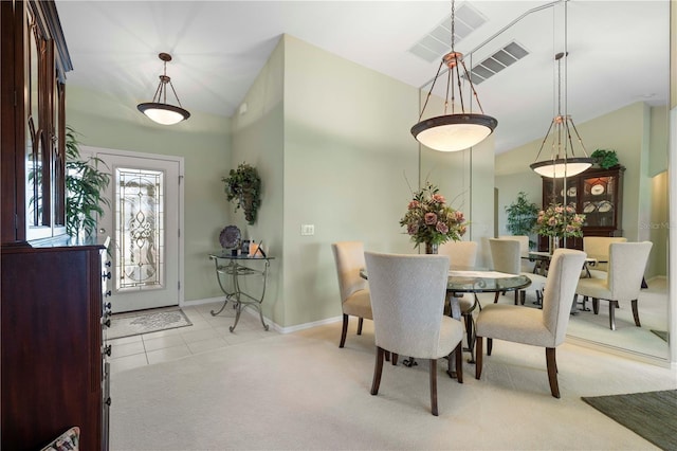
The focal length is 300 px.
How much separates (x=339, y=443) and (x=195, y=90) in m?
4.35

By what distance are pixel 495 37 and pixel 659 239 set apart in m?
2.63

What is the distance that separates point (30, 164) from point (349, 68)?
11.3 ft

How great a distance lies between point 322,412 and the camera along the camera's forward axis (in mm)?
1962

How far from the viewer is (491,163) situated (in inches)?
155

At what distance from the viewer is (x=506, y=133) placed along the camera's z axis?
3.79m

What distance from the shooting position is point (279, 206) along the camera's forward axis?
339 centimetres

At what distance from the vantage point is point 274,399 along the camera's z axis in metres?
2.11

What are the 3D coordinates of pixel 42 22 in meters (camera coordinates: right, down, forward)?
(-1.50, -1.03, 1.54)

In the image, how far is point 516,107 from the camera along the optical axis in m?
3.83

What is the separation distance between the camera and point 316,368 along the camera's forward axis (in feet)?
8.35

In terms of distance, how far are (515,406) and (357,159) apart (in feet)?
9.71

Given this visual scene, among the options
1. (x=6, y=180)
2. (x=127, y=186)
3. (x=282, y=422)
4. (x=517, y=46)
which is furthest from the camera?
(x=127, y=186)

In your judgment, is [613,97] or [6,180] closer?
[6,180]

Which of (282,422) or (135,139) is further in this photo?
(135,139)

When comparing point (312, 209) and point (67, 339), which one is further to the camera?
point (312, 209)

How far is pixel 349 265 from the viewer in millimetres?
3082

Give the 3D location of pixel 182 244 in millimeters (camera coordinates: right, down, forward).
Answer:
(-2308, 274, 4477)

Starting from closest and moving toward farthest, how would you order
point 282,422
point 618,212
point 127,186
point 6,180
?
point 6,180
point 282,422
point 618,212
point 127,186

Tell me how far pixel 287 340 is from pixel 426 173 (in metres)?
3.07

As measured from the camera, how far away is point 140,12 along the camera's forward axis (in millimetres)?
2828

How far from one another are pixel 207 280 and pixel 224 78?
2.91 meters

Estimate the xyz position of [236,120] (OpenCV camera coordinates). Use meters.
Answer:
(-1.58, -1.63, 4.67)
